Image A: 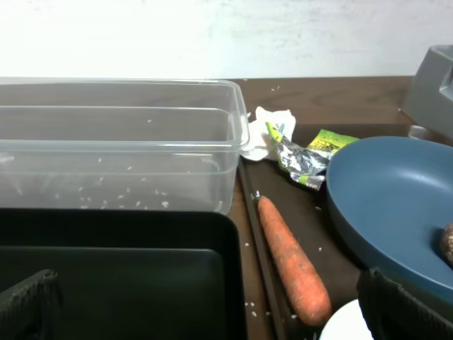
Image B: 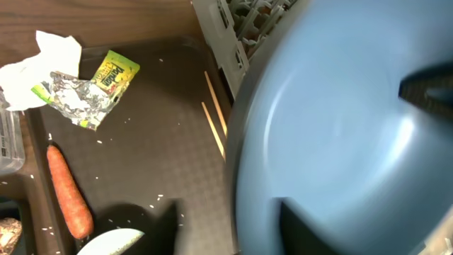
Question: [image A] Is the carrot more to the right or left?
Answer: right

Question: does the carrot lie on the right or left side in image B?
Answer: left

